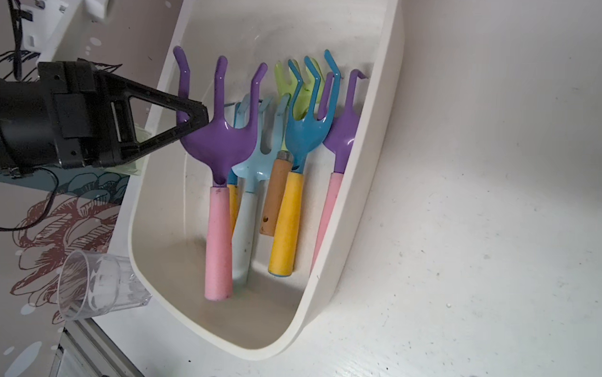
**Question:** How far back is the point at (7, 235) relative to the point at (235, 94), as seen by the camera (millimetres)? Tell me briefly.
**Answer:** It's 81mm farther away.

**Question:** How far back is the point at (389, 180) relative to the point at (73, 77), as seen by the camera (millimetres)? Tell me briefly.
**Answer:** It's 70mm farther away.

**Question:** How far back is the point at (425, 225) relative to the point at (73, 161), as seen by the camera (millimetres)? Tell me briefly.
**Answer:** It's 38mm farther away.

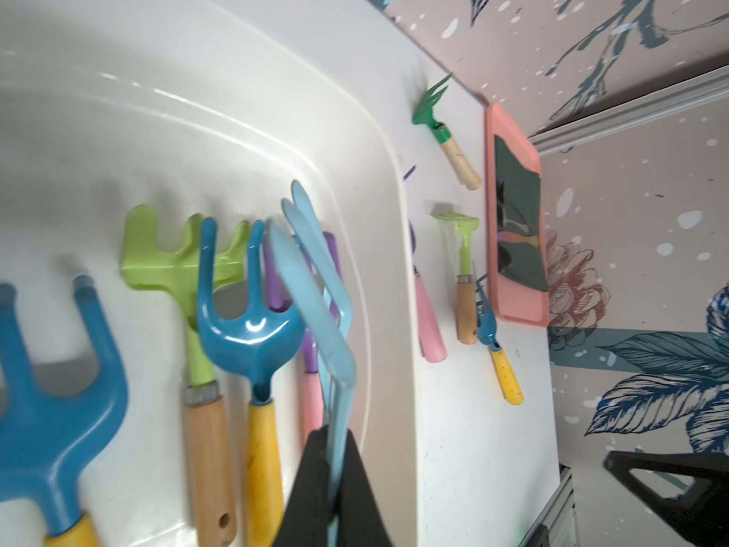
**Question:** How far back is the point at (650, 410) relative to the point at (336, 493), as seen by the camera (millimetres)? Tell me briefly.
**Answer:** It's 621mm farther away.

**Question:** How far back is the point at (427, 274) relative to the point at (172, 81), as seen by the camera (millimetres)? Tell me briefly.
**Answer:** It's 227mm farther away.

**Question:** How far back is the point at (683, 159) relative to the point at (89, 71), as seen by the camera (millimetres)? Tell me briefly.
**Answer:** It's 510mm farther away.

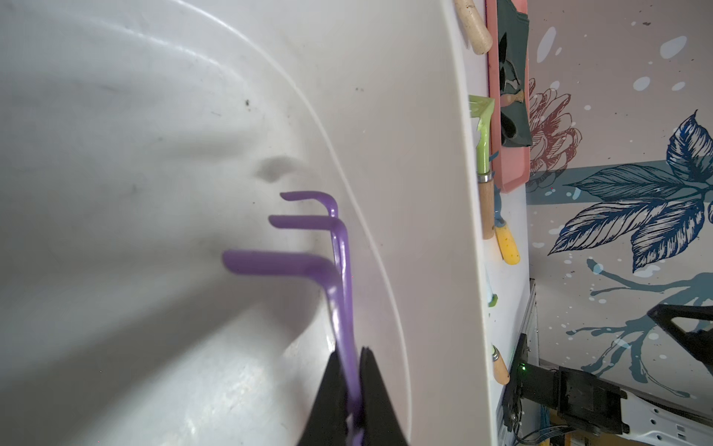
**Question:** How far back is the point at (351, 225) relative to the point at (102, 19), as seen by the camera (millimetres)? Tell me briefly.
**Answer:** It's 66mm farther away.

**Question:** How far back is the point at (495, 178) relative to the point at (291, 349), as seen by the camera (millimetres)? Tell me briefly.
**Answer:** It's 269mm farther away.

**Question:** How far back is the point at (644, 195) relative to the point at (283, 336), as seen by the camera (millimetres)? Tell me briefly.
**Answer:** It's 432mm farther away.

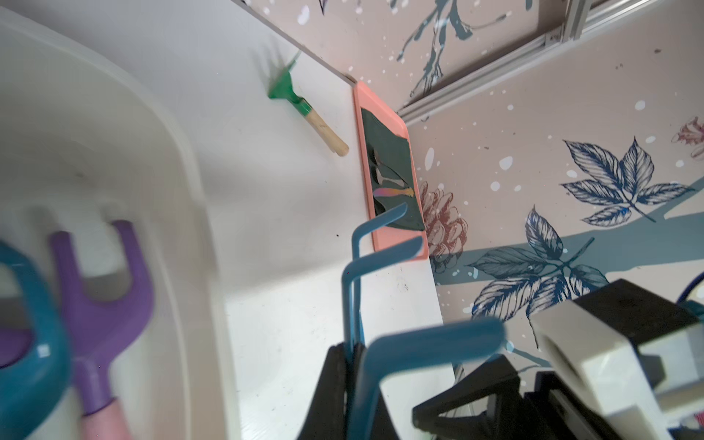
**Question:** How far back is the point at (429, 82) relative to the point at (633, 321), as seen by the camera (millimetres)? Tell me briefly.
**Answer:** It's 610mm farther away.

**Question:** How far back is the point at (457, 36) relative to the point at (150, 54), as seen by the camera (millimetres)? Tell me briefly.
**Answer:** It's 341mm farther away.

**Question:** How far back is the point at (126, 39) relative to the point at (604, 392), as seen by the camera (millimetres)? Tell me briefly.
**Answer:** It's 119mm farther away.

